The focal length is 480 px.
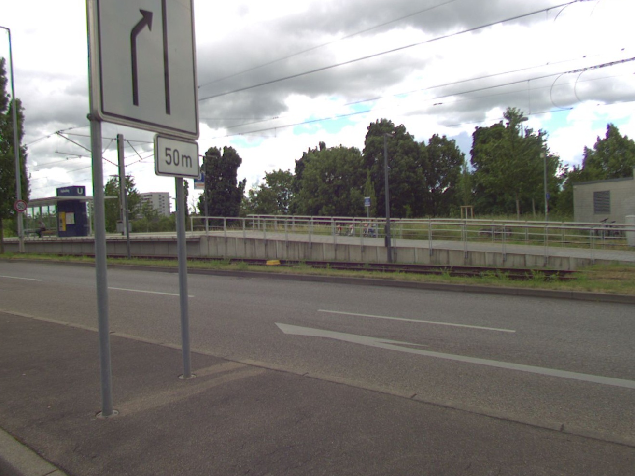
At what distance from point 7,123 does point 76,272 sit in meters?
14.3

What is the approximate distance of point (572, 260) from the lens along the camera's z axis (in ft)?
50.7

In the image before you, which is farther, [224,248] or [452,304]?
[224,248]

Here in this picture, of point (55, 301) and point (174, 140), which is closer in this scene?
point (174, 140)

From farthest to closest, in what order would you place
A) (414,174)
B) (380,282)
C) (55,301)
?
(414,174), (380,282), (55,301)

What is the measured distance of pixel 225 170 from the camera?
5636 centimetres

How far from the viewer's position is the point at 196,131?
424 centimetres

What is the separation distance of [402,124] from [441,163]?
521 centimetres

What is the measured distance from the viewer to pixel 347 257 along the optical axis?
1938 centimetres

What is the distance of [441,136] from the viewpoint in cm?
4872

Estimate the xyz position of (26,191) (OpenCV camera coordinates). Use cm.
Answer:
(-1609, -249, 2511)

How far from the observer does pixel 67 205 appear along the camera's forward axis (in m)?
33.1

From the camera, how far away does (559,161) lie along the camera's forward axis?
115 feet

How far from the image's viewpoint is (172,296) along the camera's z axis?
9956 mm

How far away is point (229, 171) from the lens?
5677 cm

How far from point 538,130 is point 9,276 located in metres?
30.0

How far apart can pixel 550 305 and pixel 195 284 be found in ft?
25.4

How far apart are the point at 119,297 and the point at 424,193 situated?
3819cm

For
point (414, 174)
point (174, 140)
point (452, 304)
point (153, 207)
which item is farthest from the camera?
point (153, 207)

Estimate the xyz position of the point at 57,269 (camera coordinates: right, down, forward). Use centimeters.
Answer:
(-962, 115, 1703)

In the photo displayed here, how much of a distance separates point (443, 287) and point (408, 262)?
760 centimetres

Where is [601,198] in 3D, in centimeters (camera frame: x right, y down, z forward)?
(1668, -232, 3041)

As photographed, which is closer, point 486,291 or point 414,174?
point 486,291
